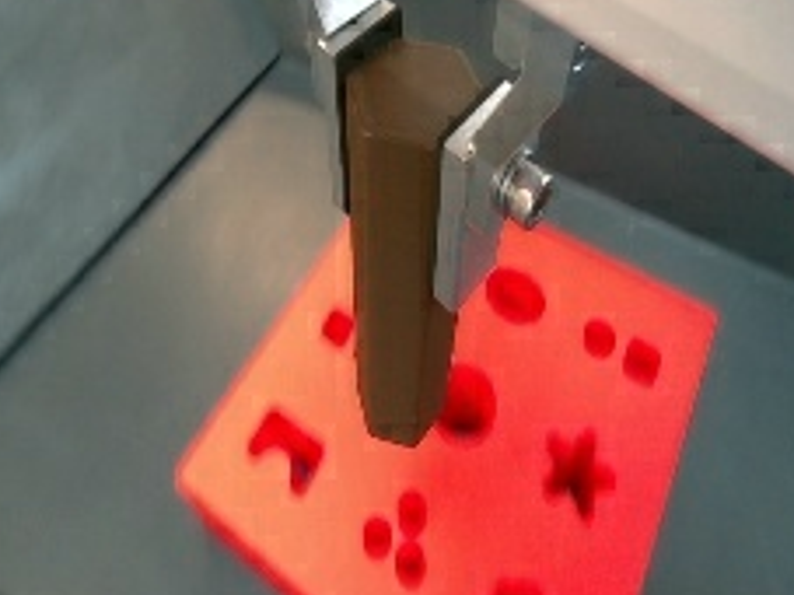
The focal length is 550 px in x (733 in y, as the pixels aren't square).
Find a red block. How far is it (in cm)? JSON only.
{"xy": [491, 575], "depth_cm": 26.4}
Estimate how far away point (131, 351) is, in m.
0.407
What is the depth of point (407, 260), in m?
0.144
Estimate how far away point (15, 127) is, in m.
0.428
